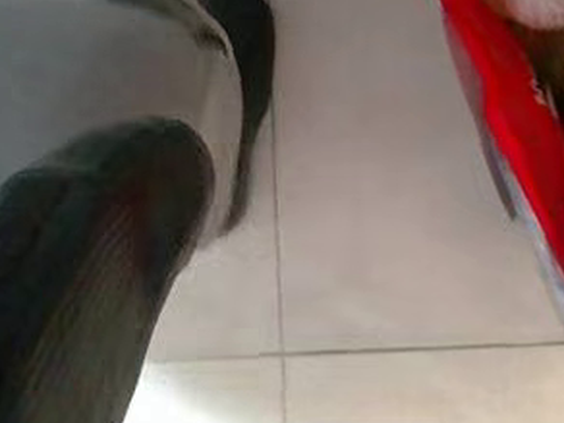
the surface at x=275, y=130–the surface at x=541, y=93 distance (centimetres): 31.8
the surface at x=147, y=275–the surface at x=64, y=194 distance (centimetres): 1.6
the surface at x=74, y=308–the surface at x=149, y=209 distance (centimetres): 1.8
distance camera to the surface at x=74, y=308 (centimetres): 7.0
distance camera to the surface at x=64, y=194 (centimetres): 7.6
